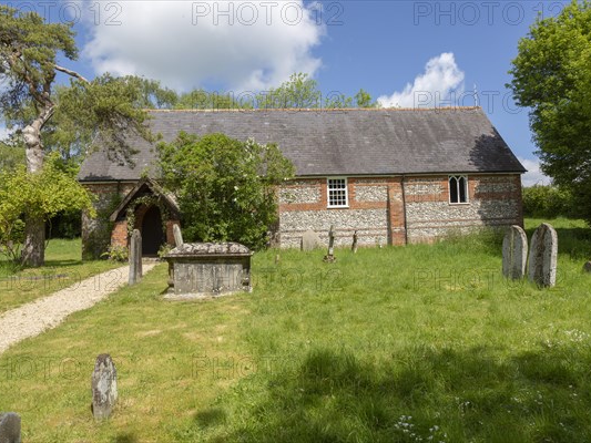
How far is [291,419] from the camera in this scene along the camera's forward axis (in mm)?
3902

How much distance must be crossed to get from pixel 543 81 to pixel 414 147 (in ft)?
27.0

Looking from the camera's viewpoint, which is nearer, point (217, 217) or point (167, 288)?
point (167, 288)

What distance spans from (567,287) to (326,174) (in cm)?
1421

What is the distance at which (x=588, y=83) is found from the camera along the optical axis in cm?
1733

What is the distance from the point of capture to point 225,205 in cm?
1863

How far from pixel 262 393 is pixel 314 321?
286 centimetres

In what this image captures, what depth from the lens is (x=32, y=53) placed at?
604 inches

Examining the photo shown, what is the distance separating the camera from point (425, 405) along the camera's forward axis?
404 centimetres

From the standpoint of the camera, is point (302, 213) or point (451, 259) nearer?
point (451, 259)

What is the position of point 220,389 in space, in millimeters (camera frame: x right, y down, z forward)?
(-949, 2116, 4771)

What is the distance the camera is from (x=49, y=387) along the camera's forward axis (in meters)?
5.12

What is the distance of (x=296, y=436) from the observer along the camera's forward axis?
361cm

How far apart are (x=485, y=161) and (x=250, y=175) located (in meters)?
14.6

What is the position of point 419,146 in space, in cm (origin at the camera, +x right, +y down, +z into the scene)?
(784, -473, 2372)

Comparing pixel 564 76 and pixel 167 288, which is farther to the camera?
pixel 564 76

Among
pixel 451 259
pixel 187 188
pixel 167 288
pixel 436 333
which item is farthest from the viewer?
pixel 187 188

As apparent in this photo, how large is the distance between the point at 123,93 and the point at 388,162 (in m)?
14.6

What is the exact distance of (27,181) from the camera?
49.5ft

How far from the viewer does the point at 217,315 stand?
832 cm

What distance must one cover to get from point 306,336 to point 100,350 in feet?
11.4

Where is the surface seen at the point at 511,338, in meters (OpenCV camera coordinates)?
(3.37, 1.82, 5.83)

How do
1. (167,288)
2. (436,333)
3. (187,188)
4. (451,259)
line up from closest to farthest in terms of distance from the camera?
(436,333) < (167,288) < (451,259) < (187,188)
